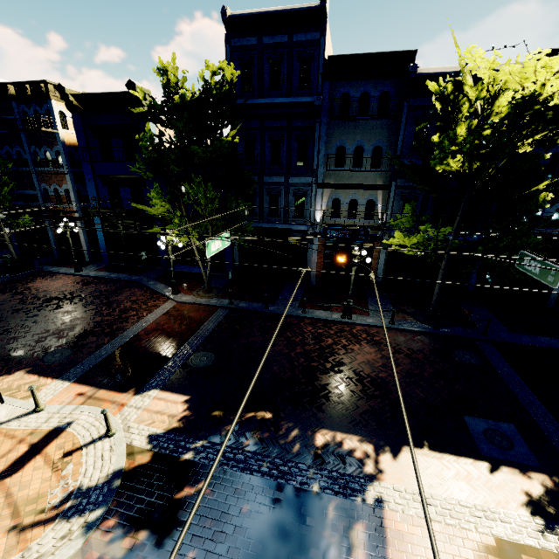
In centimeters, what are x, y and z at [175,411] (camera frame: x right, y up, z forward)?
(-317, -405, 856)

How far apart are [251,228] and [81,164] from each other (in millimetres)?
15422

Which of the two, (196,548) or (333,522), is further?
(333,522)

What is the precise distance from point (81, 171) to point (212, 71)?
50.4 feet

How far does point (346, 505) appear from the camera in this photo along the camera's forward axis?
623cm

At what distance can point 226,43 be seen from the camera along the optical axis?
14820mm

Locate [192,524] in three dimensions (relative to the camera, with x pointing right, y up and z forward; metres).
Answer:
(-1.82, -5.12, 5.84)

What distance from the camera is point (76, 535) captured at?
558cm

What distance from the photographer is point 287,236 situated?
16625 millimetres

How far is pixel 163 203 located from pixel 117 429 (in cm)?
968

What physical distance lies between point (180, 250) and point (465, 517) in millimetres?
20112

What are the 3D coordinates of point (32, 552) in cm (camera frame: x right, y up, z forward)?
(-469, -519, 532)

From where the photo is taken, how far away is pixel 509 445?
7672 millimetres

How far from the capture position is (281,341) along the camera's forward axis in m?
12.2

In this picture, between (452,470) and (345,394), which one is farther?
(345,394)

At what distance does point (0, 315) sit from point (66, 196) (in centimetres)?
1068

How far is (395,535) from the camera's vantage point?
5.72 m

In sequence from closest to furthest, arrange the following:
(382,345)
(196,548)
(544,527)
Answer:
(196,548) → (544,527) → (382,345)

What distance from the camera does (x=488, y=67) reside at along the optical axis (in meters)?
7.82

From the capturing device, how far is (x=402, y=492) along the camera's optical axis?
6.50 meters

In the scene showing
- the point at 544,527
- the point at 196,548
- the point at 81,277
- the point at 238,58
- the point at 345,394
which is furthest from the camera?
the point at 81,277

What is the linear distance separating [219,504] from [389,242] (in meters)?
10.9

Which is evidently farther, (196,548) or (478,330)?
(478,330)
